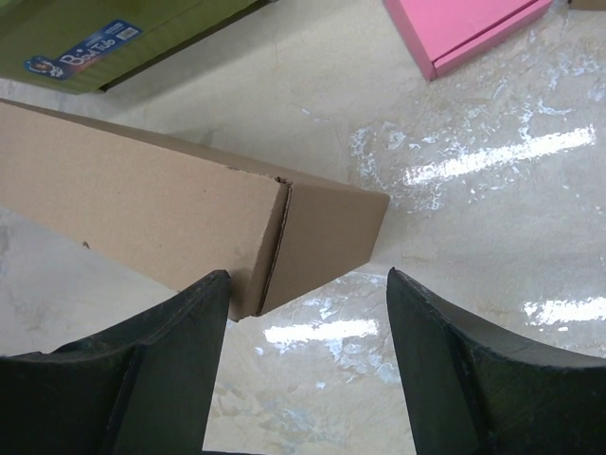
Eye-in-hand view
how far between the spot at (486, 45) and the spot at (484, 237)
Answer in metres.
0.140

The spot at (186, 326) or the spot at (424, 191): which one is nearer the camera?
spot at (186, 326)

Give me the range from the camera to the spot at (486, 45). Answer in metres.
0.265

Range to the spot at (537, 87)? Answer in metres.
0.266

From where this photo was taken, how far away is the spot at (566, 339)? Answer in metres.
0.266

